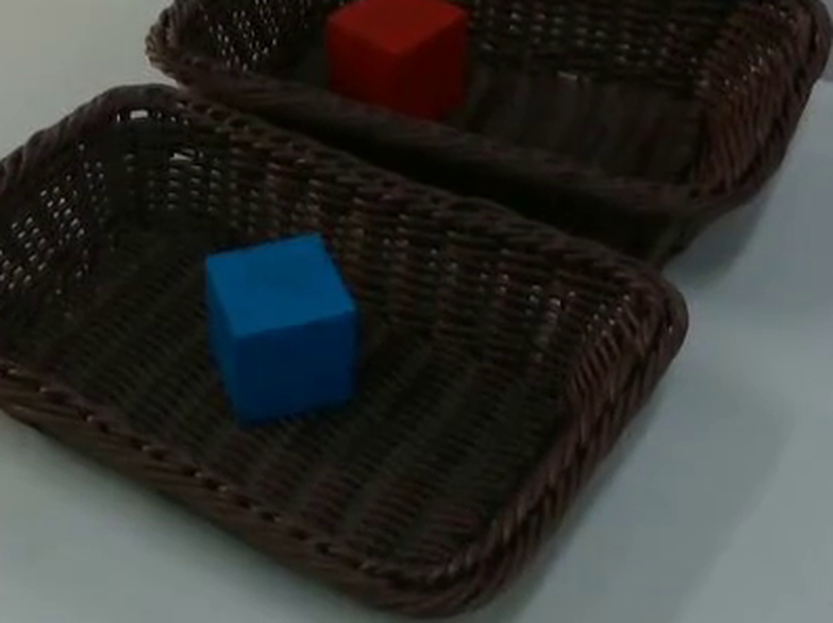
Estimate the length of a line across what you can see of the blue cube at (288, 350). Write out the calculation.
Physical size ≈ 7.0 cm
Opposite edges: (264, 243), (302, 413)
Size in pixels = √((302 - 264)² + (413 - 243)²) = 174 px
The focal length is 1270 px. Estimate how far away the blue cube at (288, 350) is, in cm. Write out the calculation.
Distance = focal length · physical size / size in pixels = 1270 · 7.0 / 174 = 51.1 cm
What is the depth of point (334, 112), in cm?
56.8
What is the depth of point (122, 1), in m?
0.78
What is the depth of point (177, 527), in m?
0.50
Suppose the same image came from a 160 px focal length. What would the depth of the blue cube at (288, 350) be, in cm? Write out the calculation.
Distance = focal length · physical size / size in pixels = 160 · 7.0 / 174 = 6.4 cm
